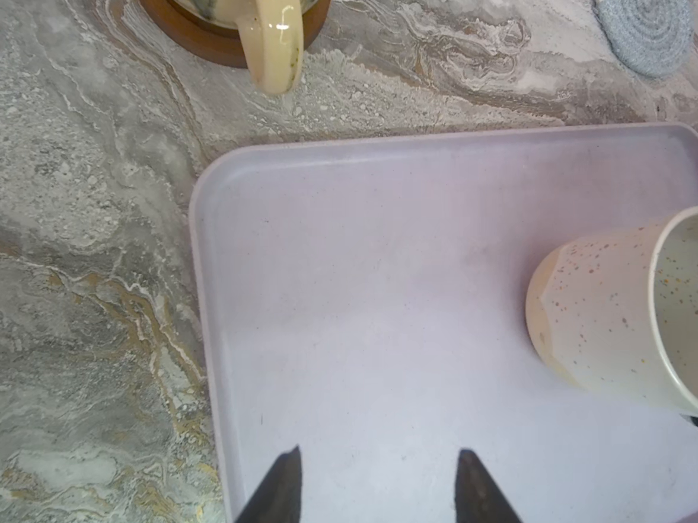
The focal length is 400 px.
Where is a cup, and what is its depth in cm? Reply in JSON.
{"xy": [677, 291], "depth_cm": 23.3}
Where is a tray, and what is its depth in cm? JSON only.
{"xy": [369, 249], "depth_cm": 23.1}
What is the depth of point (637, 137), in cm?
30.8
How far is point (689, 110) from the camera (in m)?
0.338
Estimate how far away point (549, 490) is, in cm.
24.7
